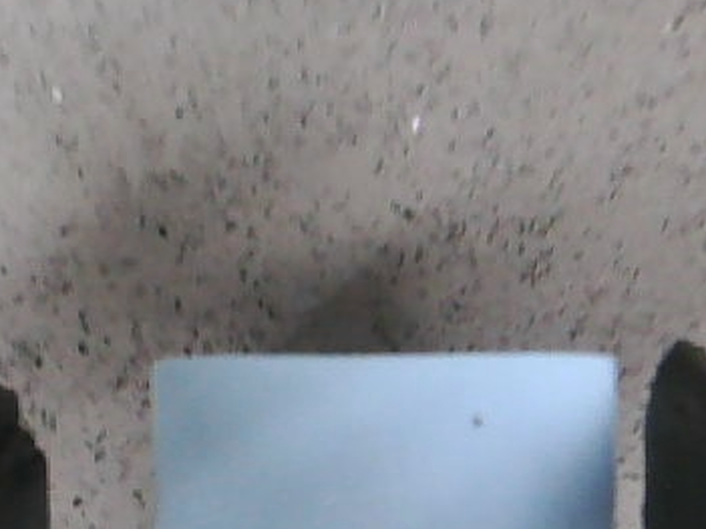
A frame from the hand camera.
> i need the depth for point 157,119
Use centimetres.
24.6 cm
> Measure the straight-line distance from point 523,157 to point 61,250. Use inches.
4.6 in
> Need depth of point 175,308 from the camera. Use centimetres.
24.1 cm
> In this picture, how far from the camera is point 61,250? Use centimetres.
24.1 cm
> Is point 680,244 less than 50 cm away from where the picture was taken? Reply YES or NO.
YES
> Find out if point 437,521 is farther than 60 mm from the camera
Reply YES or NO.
YES
